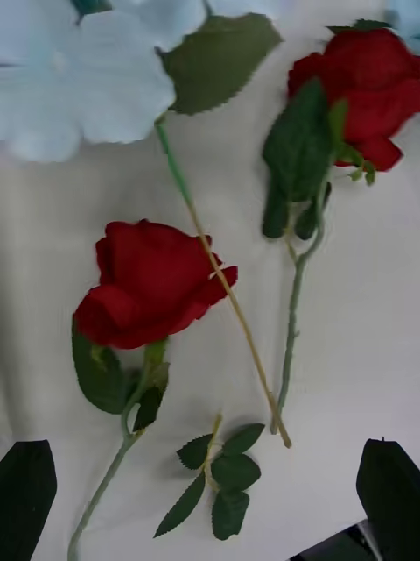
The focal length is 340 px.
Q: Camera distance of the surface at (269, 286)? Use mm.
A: Estimated at 278 mm.
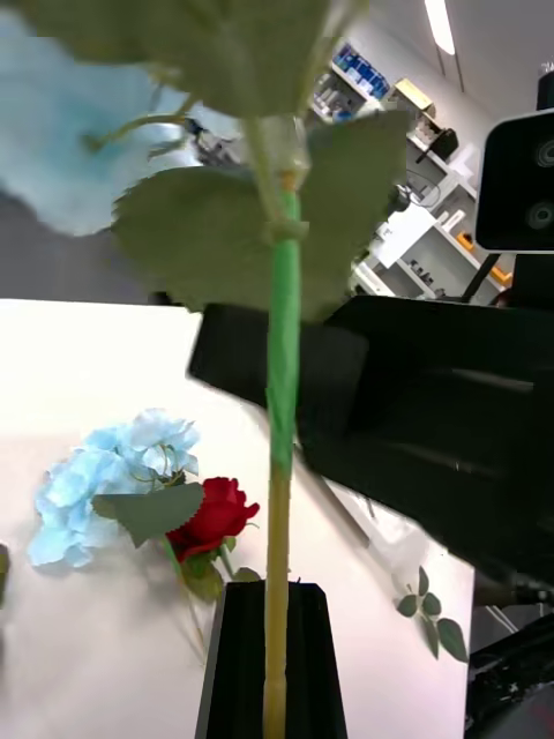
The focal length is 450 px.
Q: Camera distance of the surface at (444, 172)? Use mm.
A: Estimated at 5173 mm.
